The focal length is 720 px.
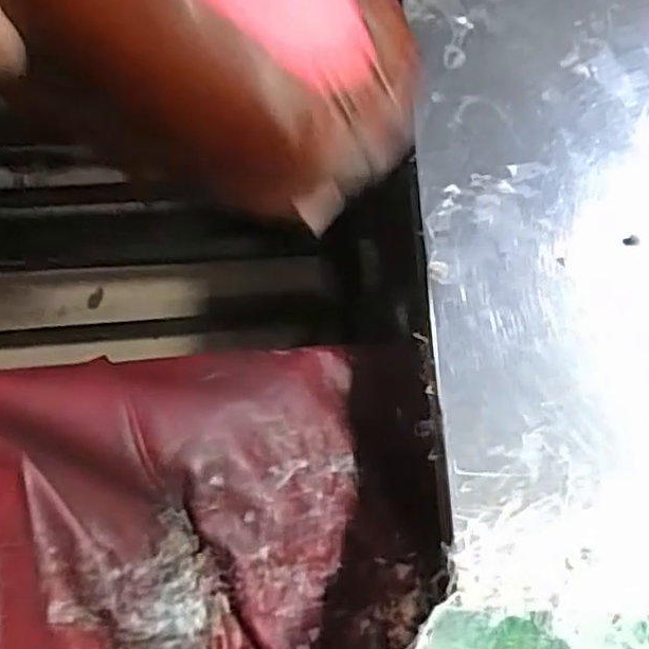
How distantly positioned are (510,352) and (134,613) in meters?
0.280

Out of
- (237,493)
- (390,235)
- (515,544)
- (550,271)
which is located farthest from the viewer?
(390,235)

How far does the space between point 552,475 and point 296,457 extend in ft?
0.592

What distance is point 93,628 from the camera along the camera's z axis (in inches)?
18.78

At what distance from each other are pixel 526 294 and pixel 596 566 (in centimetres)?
15.7

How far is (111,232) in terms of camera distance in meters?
0.873

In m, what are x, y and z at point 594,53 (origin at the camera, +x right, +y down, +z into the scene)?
(0.201, -0.202, 0.500)

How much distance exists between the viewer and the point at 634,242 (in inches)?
17.04

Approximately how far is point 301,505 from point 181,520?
3.08 inches

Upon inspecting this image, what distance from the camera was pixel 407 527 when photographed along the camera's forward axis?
1.675 feet

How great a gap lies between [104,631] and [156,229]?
0.498m

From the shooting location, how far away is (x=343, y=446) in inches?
20.07

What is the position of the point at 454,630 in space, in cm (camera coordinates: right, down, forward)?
(6.2, 14.3, 34.3)

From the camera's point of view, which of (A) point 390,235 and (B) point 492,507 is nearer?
(B) point 492,507

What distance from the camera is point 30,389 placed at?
19.04 inches

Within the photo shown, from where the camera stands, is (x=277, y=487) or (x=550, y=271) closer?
(x=550, y=271)

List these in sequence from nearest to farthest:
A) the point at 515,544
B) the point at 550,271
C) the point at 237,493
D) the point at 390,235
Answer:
the point at 515,544, the point at 550,271, the point at 237,493, the point at 390,235

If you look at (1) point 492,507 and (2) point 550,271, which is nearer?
(1) point 492,507

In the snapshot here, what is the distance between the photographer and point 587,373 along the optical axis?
402mm

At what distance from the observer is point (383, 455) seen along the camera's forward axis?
53.8cm

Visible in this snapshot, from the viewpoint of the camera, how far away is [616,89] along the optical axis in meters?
0.485

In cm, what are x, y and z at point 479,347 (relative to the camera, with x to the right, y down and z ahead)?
(9.3, 1.4, 42.1)

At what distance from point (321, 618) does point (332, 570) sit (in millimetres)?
31
